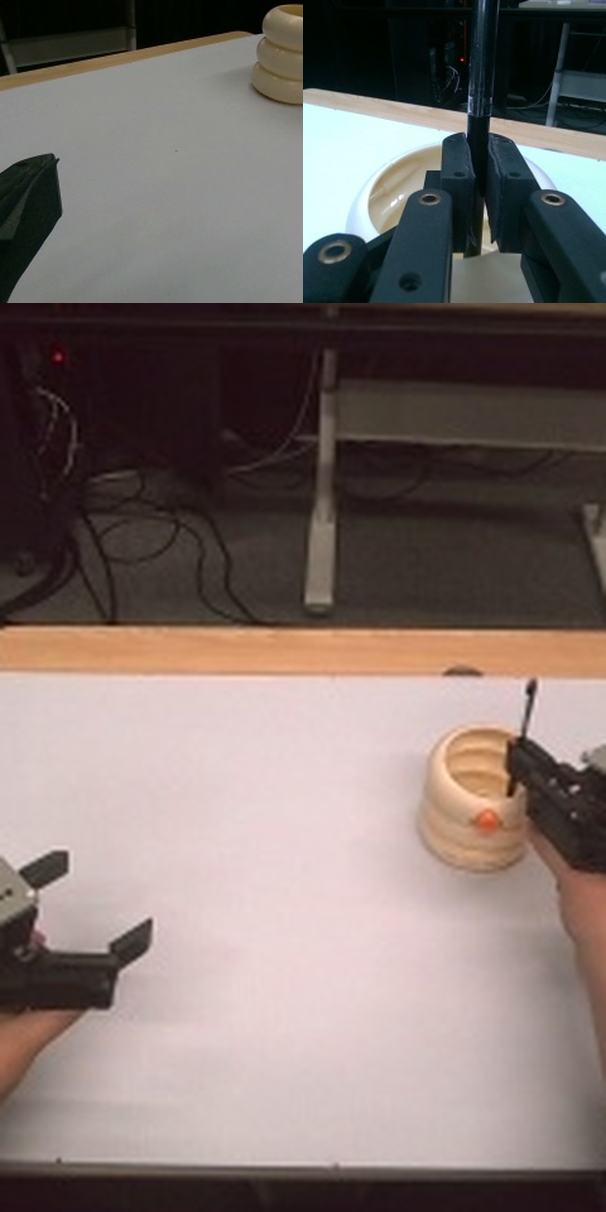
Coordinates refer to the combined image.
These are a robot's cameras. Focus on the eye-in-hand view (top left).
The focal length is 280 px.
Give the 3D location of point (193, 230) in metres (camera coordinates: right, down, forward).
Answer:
(0.030, 0.056, 0.193)

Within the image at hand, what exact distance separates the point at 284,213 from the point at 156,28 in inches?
73.10

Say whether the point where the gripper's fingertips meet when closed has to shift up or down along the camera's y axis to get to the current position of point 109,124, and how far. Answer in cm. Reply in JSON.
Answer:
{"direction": "up", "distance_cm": 3.7}

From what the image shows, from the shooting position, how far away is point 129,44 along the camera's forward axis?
5.867 feet

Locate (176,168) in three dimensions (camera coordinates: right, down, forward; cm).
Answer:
(2.2, 1.5, 24.4)

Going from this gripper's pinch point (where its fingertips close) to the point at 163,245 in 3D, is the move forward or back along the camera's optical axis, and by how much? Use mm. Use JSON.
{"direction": "forward", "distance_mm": 71}

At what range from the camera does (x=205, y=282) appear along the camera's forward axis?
164 mm

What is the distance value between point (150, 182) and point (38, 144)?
119mm

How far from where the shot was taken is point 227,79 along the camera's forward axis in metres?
0.40

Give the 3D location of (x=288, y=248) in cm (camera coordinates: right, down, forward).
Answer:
(9.4, 6.6, 18.2)

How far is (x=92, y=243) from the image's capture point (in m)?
0.18

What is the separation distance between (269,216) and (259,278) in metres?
0.05

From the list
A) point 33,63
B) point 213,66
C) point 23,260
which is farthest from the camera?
point 33,63

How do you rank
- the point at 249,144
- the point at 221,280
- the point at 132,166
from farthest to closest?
the point at 249,144
the point at 132,166
the point at 221,280

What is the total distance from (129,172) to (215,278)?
0.11m

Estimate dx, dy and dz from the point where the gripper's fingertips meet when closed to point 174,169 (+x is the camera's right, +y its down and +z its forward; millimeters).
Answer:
(5, 9, 130)

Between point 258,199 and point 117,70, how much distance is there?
0.969 ft

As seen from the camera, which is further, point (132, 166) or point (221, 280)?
point (132, 166)

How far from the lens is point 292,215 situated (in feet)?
0.67

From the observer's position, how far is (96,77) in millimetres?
397

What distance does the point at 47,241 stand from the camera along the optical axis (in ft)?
0.61

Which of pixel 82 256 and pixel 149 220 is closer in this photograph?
pixel 82 256

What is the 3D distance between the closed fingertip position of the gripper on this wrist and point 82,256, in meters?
0.11

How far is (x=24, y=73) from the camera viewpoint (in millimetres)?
447

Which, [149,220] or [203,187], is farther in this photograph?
[203,187]

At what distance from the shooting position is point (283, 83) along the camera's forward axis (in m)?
0.32

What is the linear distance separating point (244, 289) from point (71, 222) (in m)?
0.12
